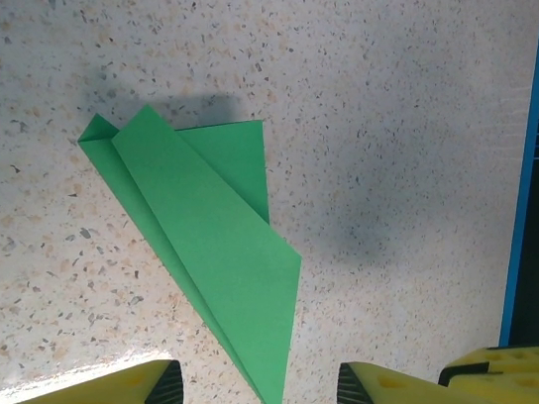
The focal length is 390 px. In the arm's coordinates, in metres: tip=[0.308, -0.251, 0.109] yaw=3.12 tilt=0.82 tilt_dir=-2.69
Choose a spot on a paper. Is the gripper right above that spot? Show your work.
Paper: at (189, 185)
Spot straight below the gripper: (103, 294)
Offset right in the image ~ 0.031 m
Offset up in the image ~ 0.046 m
Image right, in the arm's axes = (cos(yaw), sin(yaw)) = (cos(3.12), sin(3.12)) = (-1.000, 0.022)
Image up, in the arm's axes = (-sin(yaw), cos(yaw)) = (-0.022, -1.000)
Move = offset right * image right + offset up * image up = 0.031 * (-1.000, 0.022) + 0.046 * (-0.022, -1.000) = (-0.032, -0.045) m
Target = tip + move = (0.308, -0.251) + (-0.032, -0.045) = (0.276, -0.296) m
Length of the move = sqrt((-0.032)**2 + (-0.045)**2) = 0.055 m
Lined up (within 0.02 m)? 0.055 >= 0.02, so no
